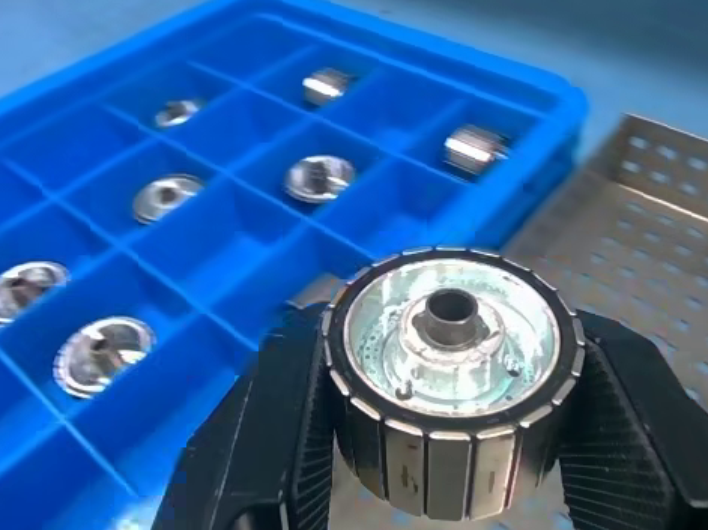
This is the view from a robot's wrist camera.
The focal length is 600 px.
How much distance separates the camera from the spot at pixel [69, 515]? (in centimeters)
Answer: around 22 cm
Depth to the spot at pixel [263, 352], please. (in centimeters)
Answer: around 8 cm
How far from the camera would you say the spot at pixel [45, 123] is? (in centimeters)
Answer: around 29 cm
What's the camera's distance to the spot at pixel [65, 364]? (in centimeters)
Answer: around 24 cm
